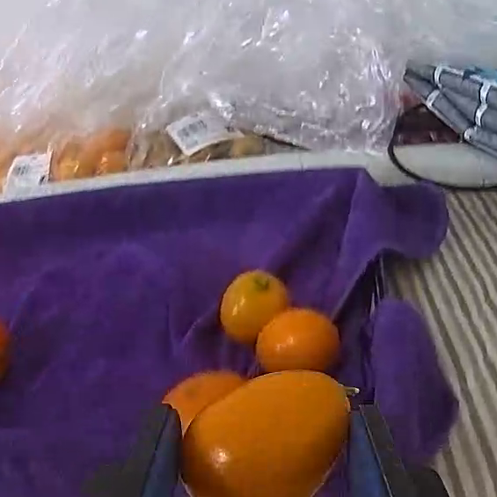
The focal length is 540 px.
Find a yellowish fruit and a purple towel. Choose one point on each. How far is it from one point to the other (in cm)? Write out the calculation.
Yellowish fruit: pixel (265, 446), depth ≈ 11.2 cm
Purple towel: pixel (104, 283), depth ≈ 31.8 cm
Offset in the image plane ≈ 10.2 cm
Depth offset = 31.8 - 11.2 = 20.6 cm
Straight-line distance = √(offset in the image plane² + depth offset²) = √(10.2² + 20.6²) = 23.0 cm
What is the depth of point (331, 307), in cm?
24.9
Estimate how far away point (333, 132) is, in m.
0.357
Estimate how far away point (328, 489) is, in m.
0.177
